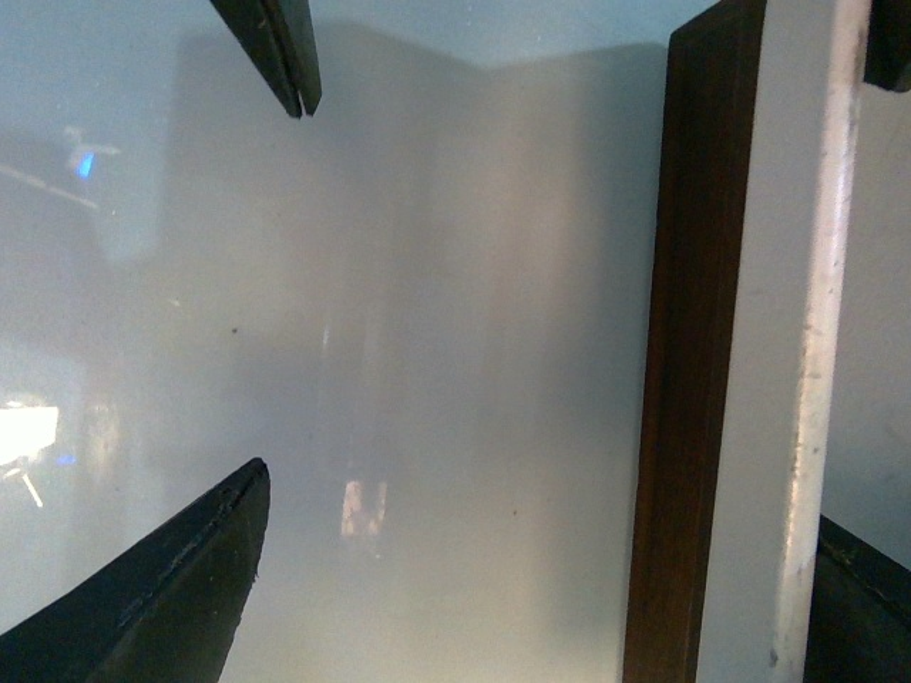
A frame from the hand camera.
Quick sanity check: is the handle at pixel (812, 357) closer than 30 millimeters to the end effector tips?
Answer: no
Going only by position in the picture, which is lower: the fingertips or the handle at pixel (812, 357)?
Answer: the fingertips
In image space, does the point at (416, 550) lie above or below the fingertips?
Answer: below
